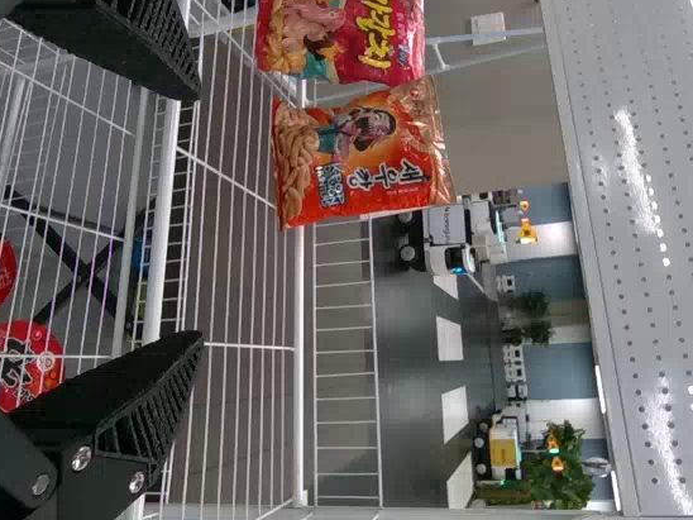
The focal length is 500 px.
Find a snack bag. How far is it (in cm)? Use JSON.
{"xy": [368, 156], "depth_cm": 60.0}
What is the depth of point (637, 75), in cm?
59.2
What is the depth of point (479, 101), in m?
1.751
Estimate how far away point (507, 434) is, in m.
7.294
